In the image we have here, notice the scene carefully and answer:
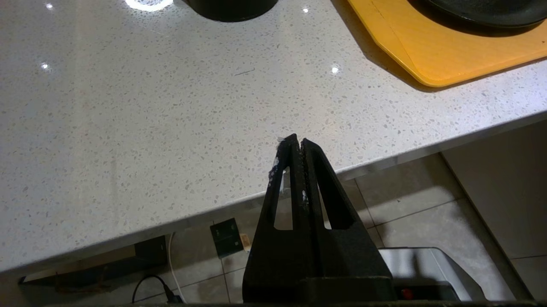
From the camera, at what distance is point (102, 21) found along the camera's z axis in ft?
1.23

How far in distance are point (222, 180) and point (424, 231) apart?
107.1 centimetres

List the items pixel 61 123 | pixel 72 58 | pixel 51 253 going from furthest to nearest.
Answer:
pixel 72 58
pixel 61 123
pixel 51 253

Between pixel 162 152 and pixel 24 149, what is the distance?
14.9 cm

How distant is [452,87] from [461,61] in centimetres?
4.4

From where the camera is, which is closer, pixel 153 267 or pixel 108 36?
pixel 108 36

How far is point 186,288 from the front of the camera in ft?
3.33

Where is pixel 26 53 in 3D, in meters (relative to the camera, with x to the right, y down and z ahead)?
(-0.312, -0.131, 0.353)

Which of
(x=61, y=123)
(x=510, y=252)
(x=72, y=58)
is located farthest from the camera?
(x=510, y=252)

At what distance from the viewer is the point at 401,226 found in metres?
1.10

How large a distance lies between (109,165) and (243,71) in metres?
0.18

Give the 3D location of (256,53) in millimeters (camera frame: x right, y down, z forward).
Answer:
(-21, -128, 345)

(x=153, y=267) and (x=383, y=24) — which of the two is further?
(x=153, y=267)

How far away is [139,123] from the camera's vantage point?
304mm

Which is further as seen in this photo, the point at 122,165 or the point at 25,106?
the point at 25,106

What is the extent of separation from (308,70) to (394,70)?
0.10m

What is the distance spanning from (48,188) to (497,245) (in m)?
1.36

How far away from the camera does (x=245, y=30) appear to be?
363mm

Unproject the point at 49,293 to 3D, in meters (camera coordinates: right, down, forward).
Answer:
(-0.721, 0.444, 0.897)

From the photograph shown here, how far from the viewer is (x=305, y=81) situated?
326 mm

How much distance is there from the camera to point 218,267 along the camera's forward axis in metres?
1.05

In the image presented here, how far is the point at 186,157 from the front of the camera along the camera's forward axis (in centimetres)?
28.6

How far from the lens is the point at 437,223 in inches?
43.42
